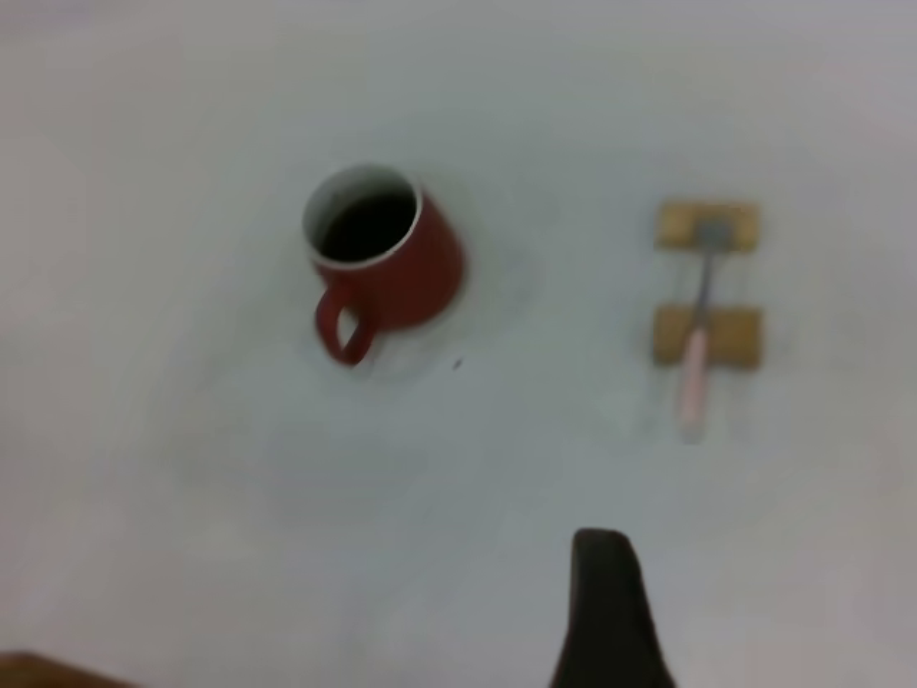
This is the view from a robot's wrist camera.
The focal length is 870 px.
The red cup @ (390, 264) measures 0.086 m across.
